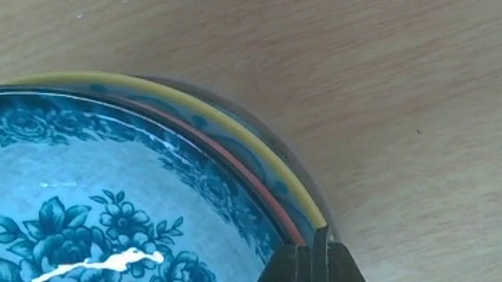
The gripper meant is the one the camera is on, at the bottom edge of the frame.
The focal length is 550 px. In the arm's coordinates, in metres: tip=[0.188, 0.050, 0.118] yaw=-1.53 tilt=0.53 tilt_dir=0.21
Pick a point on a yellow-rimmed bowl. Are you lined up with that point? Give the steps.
Yellow-rimmed bowl: at (210, 120)
Where the gripper would land: (339, 191)
Gap right in the picture ≈ -0.023 m
Gap up in the picture ≈ 0.027 m
Picture right, in the arm's axes = (cos(yaw), sin(yaw)) = (cos(-1.53), sin(-1.53)) = (0.041, -0.999)
Picture up, in the arm's axes = (-sin(yaw), cos(yaw)) = (0.999, 0.041)
Move = gap right × picture right + gap up × picture up = -0.023 × (0.041, -0.999) + 0.027 × (0.999, 0.041) = (0.026, 0.024) m
New position = tip + move = (0.188, 0.050) + (0.026, 0.024) = (0.214, 0.074) m
Distance to move = √(0.026² + 0.024²) = 0.035 m
Lined up (within 0.02 m)? 0.035 ≥ 0.02, so no
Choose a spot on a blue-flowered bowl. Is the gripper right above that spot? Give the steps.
Blue-flowered bowl: at (0, 189)
Where the gripper would land: (339, 191)
Gap right in the picture ≈ -0.070 m
Gap up in the picture ≈ 0.011 m
Picture right, in the arm's axes = (cos(yaw), sin(yaw)) = (cos(-1.53), sin(-1.53)) = (0.041, -0.999)
Picture up, in the arm's axes = (-sin(yaw), cos(yaw)) = (0.999, 0.041)
Move = gap right × picture right + gap up × picture up = -0.070 × (0.041, -0.999) + 0.011 × (0.999, 0.041) = (0.008, 0.070) m
New position = tip + move = (0.188, 0.050) + (0.008, 0.070) = (0.196, 0.120) m
Distance to move = √(0.008² + 0.070²) = 0.070 m
Lined up (within 0.02 m)? 0.070 ≥ 0.02, so no
